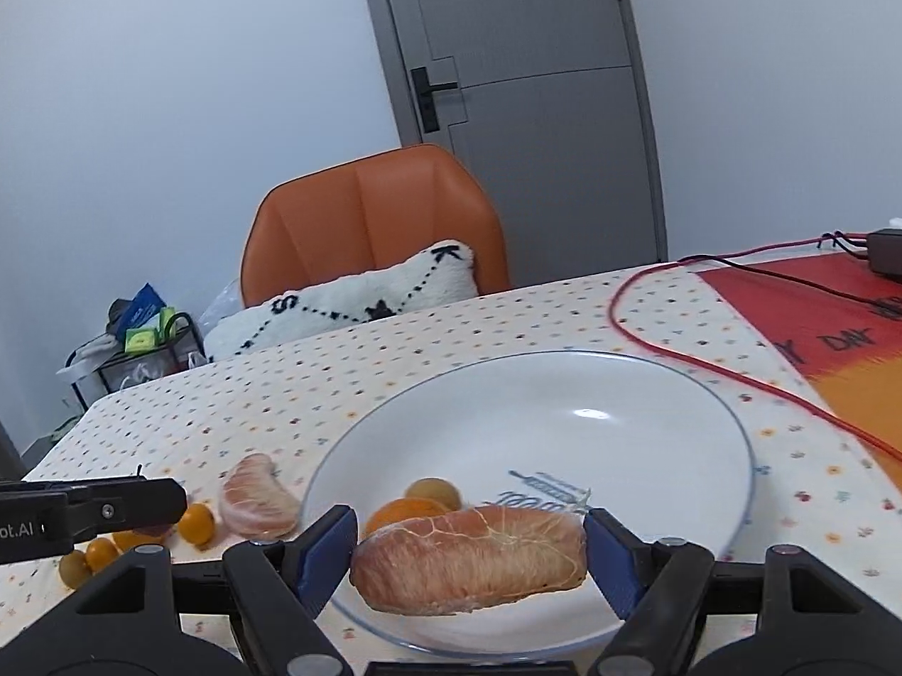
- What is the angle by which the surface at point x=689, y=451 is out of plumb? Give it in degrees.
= 51
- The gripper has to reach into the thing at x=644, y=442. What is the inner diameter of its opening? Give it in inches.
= 7.7
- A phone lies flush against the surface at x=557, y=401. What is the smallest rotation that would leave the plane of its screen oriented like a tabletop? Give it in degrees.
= 40
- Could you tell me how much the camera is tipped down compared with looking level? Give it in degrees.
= 22
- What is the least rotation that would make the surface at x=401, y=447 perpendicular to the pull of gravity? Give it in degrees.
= 46
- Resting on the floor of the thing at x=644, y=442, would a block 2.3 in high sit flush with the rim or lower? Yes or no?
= No
